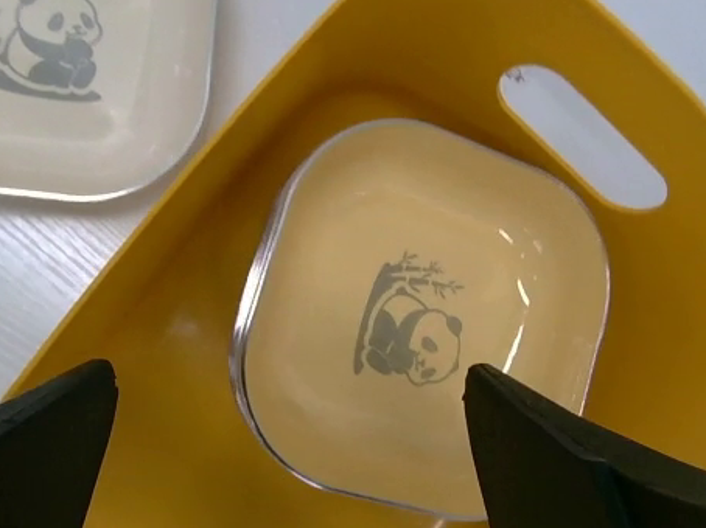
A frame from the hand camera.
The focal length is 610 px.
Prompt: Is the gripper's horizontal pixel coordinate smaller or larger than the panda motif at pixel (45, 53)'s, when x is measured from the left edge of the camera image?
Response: larger

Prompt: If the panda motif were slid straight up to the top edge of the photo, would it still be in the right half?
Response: no

